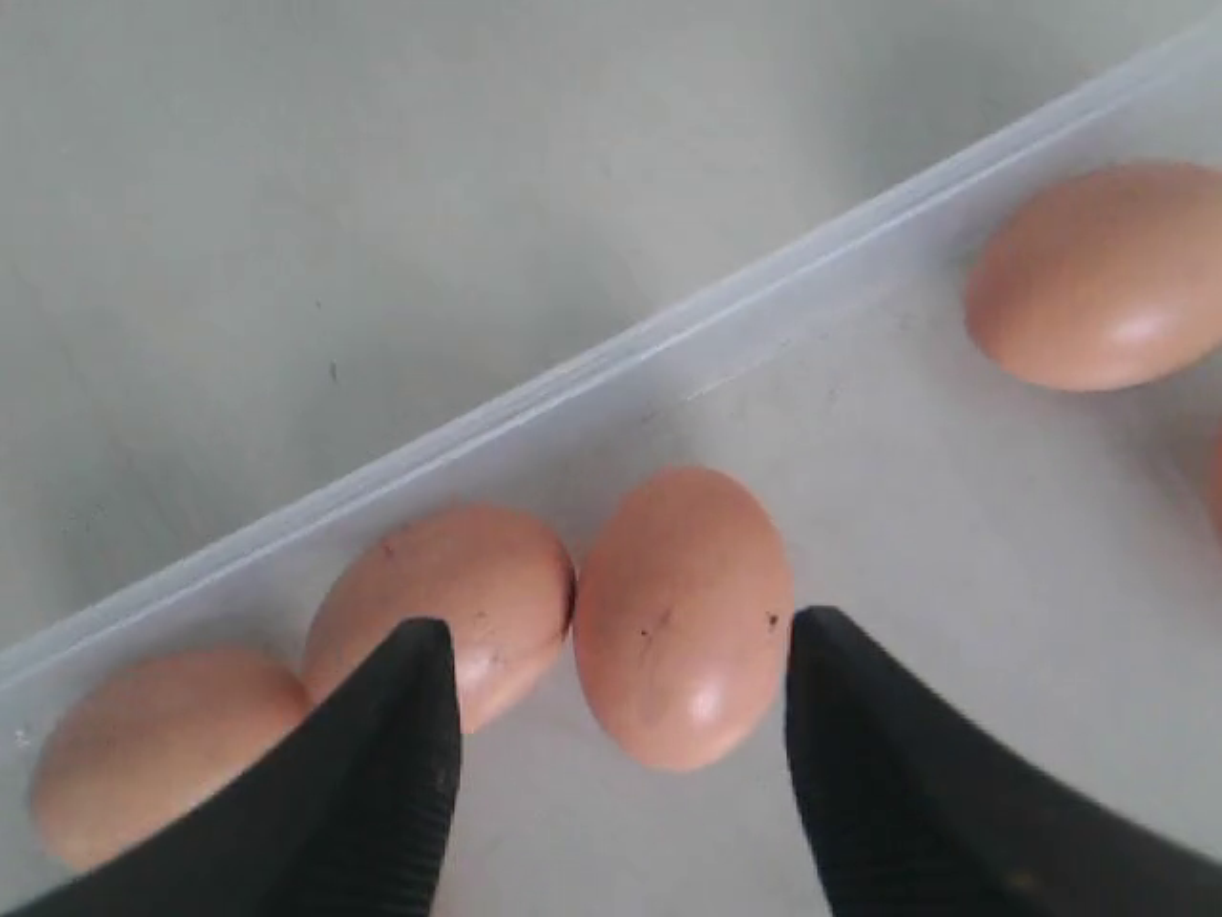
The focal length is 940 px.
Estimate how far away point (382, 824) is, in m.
0.086
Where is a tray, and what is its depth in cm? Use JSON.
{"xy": [1012, 533], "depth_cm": 21.0}
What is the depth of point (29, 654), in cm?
23.0
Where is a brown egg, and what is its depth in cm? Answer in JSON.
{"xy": [684, 591], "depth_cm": 16.9}
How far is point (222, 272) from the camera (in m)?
0.238
